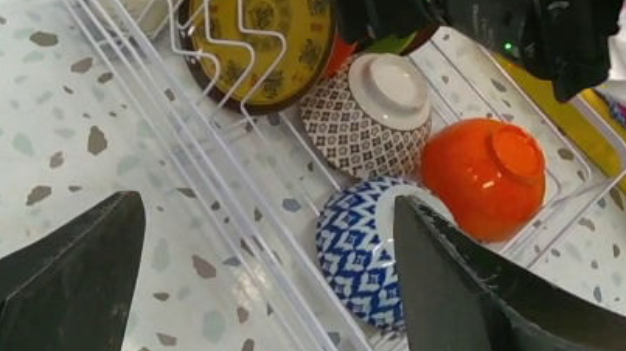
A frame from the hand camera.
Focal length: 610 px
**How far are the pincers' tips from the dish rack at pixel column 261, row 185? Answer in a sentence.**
The dish rack at pixel column 261, row 185 lies roughly 33.5 centimetres from the fingertips.

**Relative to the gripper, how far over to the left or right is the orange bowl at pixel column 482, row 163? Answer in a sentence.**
The lateral move that lines the hand up with the orange bowl at pixel column 482, row 163 is 15.4 centimetres to the right.

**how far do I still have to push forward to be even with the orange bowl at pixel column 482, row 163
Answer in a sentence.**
Along where the gripper points, the separation between its tips and the orange bowl at pixel column 482, row 163 is 20.5 centimetres.

